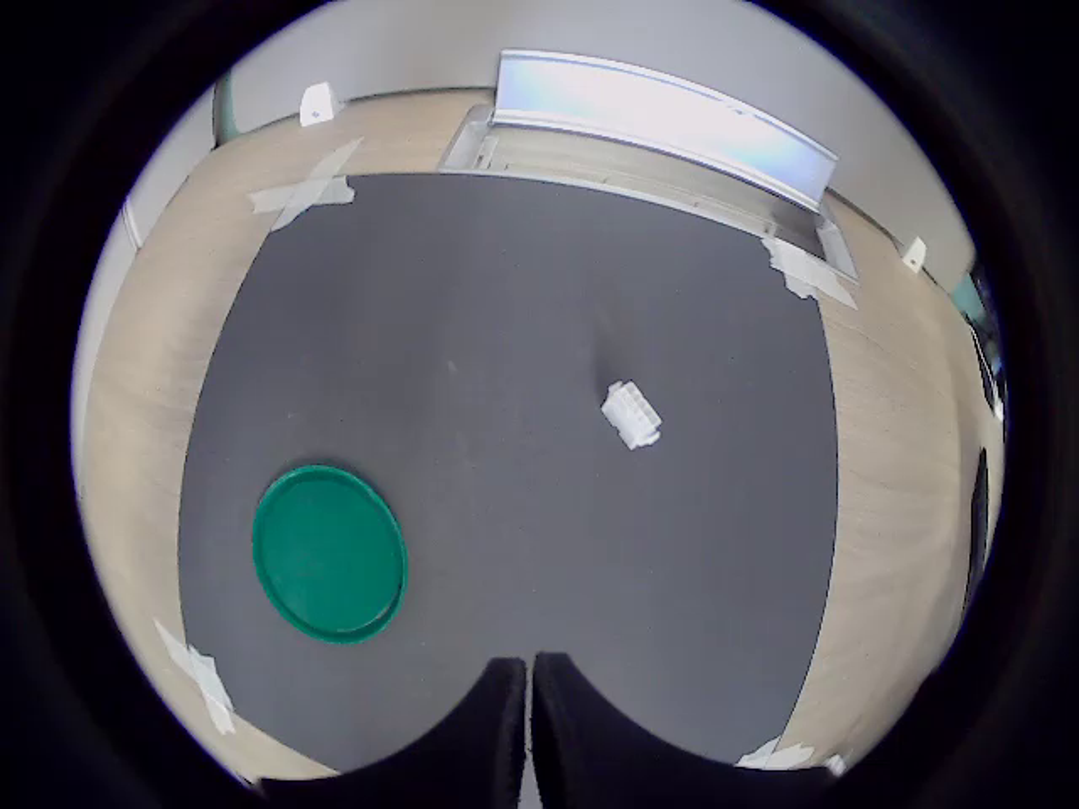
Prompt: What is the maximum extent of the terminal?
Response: 3.2 cm

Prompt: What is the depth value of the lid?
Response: 19.0 cm

